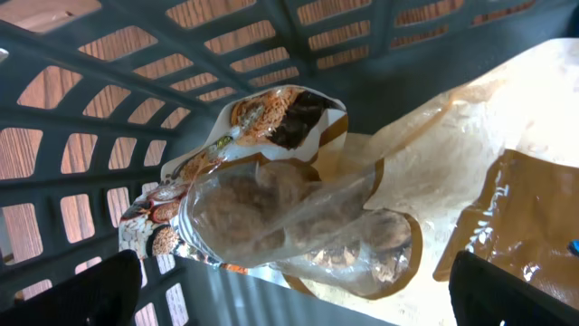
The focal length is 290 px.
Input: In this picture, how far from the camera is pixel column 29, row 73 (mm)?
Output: Roughly 98 mm.
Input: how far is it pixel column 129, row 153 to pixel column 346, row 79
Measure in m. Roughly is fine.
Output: Roughly 0.13 m.
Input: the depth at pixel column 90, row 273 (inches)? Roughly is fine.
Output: Roughly 3 in.
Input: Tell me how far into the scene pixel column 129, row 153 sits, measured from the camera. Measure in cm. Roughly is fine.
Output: Roughly 16 cm.
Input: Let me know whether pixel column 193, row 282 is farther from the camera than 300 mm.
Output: No.
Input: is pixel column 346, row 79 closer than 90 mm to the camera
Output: No.
